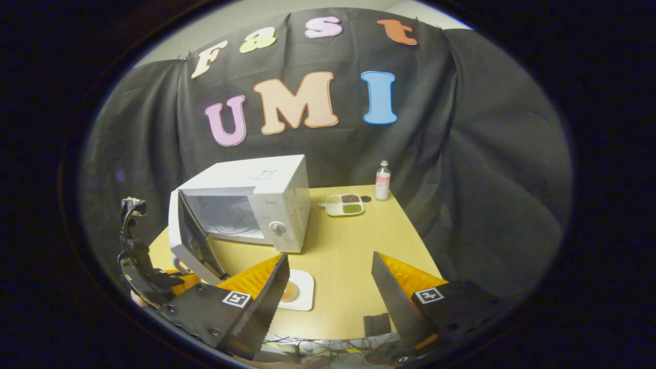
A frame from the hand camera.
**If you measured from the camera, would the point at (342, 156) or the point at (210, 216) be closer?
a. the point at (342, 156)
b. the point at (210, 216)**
b

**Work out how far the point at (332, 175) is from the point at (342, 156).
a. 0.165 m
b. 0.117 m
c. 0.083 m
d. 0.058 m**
b

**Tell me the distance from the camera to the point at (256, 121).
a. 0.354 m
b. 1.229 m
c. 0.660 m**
c

